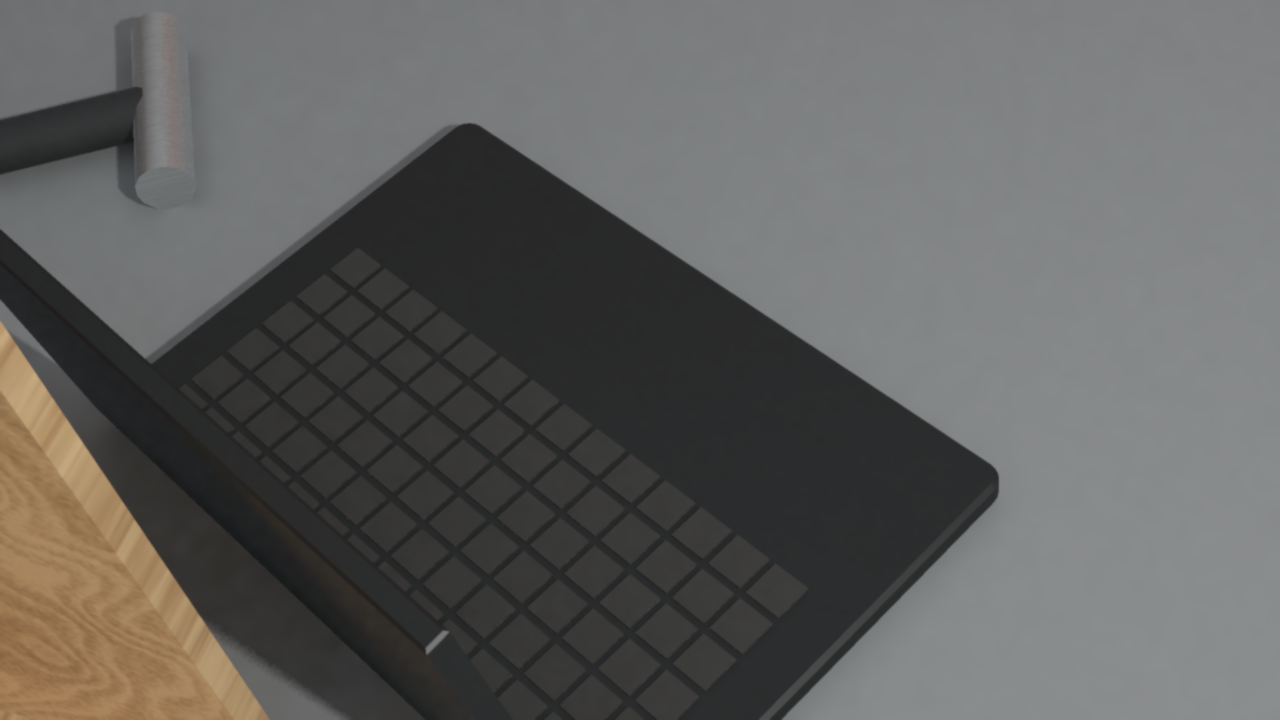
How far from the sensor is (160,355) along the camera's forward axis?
2.563 ft

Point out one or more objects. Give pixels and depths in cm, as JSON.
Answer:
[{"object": "hammer", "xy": [123, 119], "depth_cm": 84.8}]

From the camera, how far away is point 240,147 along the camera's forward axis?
33.63 inches

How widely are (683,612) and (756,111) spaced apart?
0.266 meters

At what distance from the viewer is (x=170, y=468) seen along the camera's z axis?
67.6 centimetres

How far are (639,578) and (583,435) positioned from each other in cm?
7.0

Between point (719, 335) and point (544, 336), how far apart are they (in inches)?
2.85

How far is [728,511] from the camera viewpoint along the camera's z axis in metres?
0.676

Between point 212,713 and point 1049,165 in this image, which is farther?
point 1049,165

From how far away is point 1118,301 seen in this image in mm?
724

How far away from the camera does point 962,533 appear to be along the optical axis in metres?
0.666

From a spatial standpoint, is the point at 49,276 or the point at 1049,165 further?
the point at 1049,165

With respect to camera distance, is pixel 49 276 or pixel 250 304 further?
pixel 250 304

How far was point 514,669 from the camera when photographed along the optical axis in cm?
64.8

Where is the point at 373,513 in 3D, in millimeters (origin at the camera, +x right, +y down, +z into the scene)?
(-103, 59, 699)

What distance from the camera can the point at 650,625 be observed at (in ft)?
2.132

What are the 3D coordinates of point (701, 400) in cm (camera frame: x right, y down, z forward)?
(2.4, 1.6, 70.9)

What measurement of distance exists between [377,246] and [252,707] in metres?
0.244
